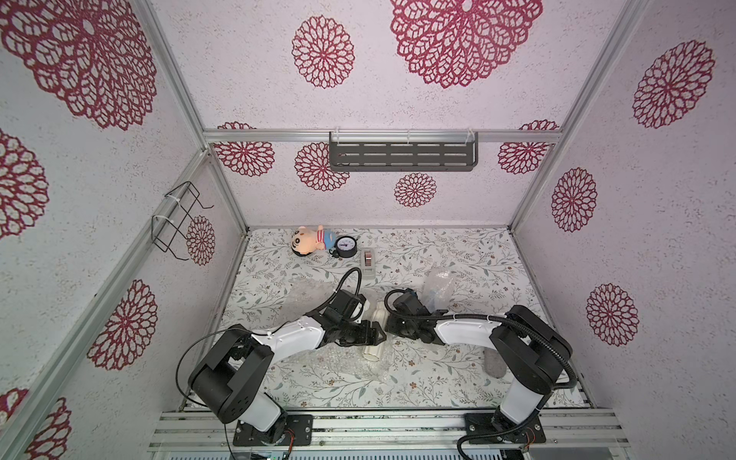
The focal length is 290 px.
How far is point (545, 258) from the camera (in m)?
1.08
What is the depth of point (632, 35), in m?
0.72
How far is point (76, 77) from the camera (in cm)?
54.8
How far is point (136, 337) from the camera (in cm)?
69.9
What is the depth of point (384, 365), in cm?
86.7
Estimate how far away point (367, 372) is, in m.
0.85
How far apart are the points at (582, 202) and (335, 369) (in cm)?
93.0
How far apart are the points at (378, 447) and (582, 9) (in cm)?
122.6
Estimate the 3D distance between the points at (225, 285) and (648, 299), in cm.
130.1
